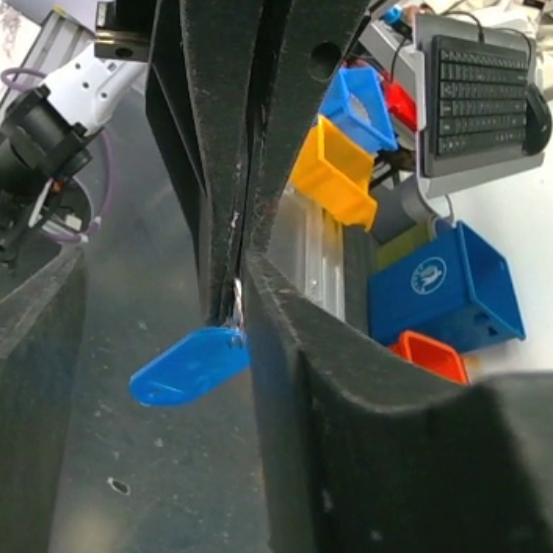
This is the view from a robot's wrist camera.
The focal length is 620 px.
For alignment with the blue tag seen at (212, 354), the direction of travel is right.
